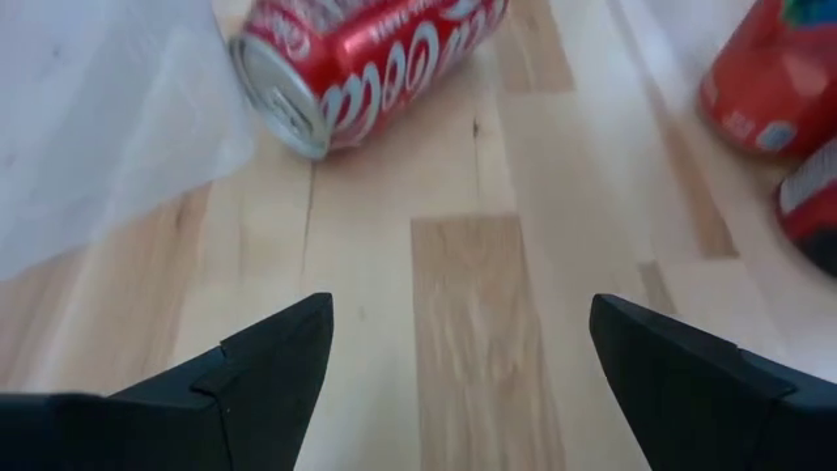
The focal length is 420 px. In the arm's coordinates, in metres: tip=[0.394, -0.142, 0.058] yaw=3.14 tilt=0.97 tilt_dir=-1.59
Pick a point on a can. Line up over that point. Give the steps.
Can: pixel (366, 72)
Spot straight below the gripper: (449, 373)
Error right in the image ~ -0.030 m
Error up in the image ~ 0.095 m
Image right, in the arm's axes = (cos(yaw), sin(yaw)) = (cos(3.14), sin(3.14)) = (-1.000, 0.002)
Image up, in the arm's axes = (-sin(yaw), cos(yaw)) = (-0.002, -1.000)
Move = error right * image right + error up * image up = -0.030 * (-1.000, 0.002) + 0.095 * (-0.002, -1.000) = (0.030, -0.095) m
New position = tip + move = (0.394, -0.142) + (0.030, -0.095) = (0.424, -0.237) m
Distance to move = sqrt(0.030**2 + (-0.095)**2) = 0.100 m
Already lined up (within 0.02 m)? 0.100 >= 0.02, so no
